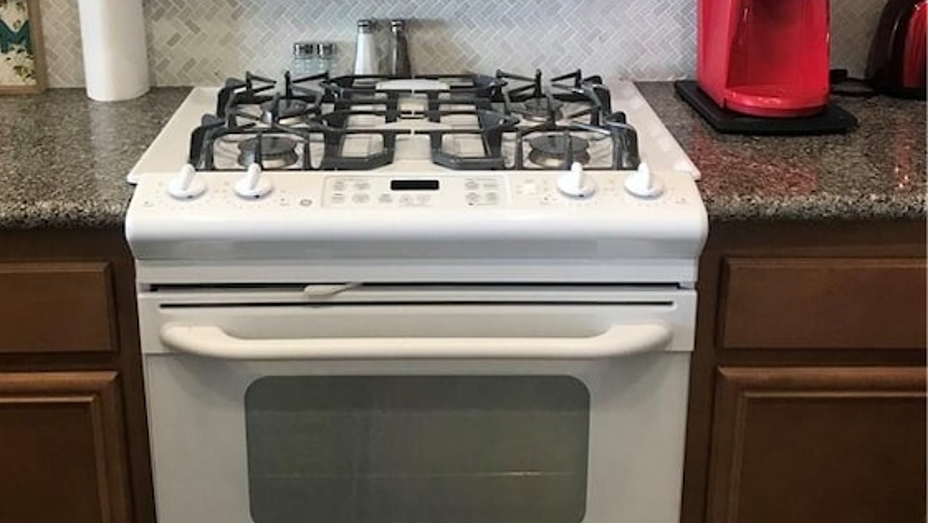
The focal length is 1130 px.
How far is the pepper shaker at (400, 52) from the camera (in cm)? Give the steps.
Opposite edges: (399, 18), (401, 79)
Physical size ≈ 10.7 cm
Size in the image = √((401 - 399)² + (79 - 18)²) = 61 px
Depth = focal length · physical size / size in the image = 1130 · 10.7 / 61 = 198.2 cm
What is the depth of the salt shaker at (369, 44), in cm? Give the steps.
Opposite edges: (369, 18), (367, 77)
Physical size ≈ 10.3 cm
Size in the image = √((369 - 367)² + (77 - 18)²) = 59 px
Depth = focal length · physical size / size in the image = 1130 · 10.3 / 59 = 197.3 cm
